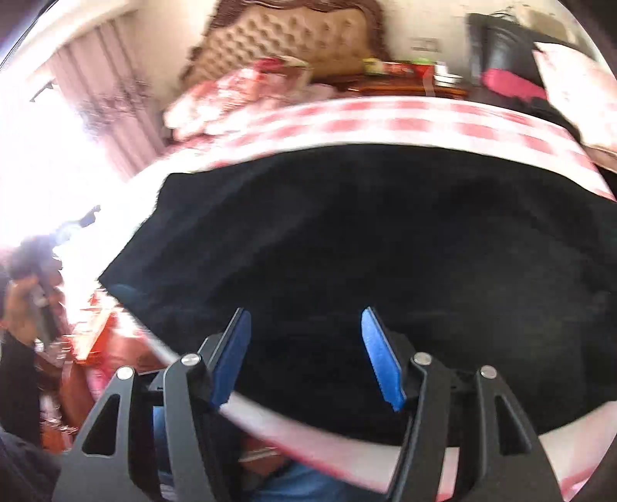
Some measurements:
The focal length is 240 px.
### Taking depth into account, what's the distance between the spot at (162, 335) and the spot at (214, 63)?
226.1 cm

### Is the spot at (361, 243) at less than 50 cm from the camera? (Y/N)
Y

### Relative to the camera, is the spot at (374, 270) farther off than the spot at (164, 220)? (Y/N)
N

